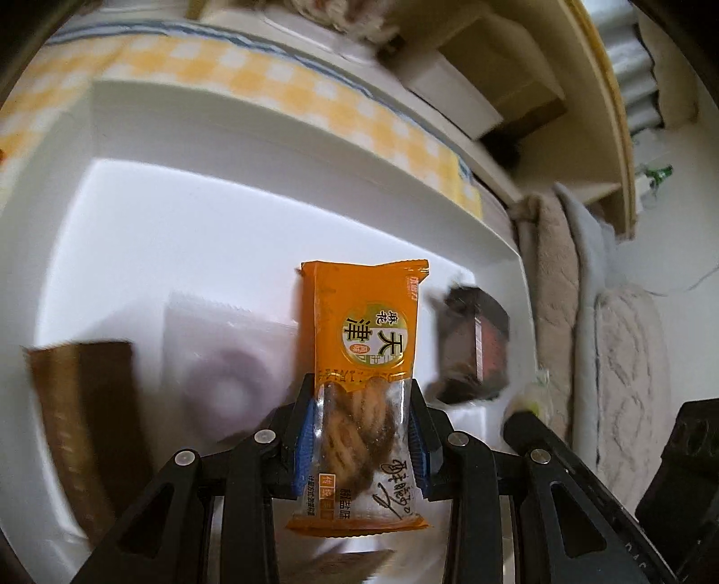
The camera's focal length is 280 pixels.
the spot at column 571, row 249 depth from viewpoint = 12.9 in
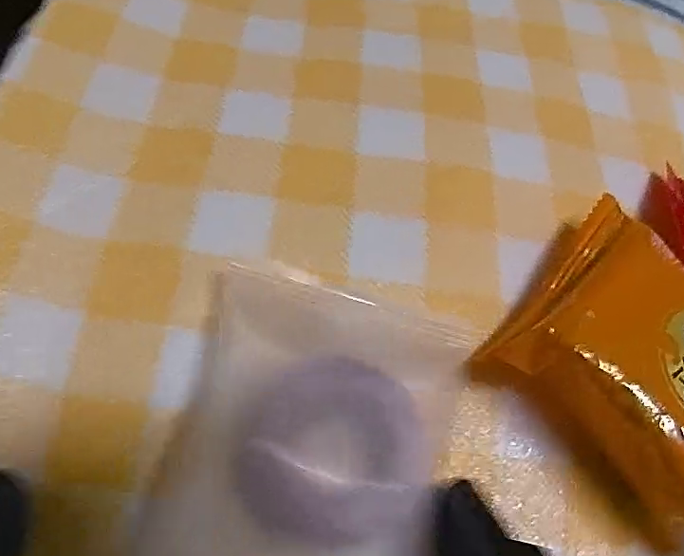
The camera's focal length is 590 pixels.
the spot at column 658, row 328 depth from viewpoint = 4.5 in
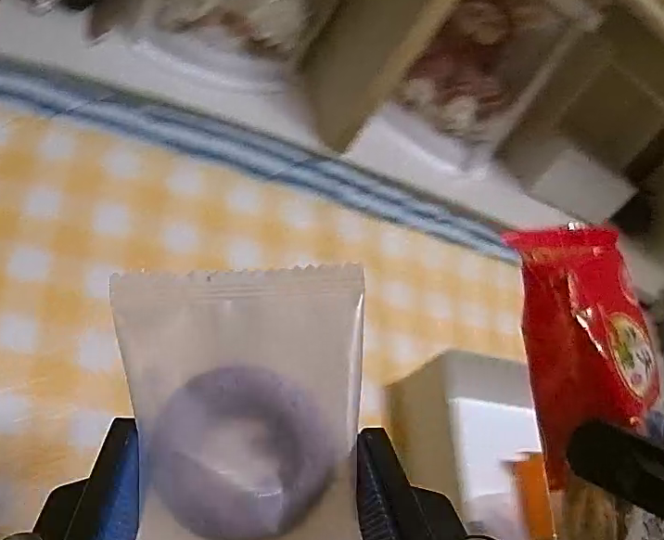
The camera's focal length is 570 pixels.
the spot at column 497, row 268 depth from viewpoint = 19.3 in
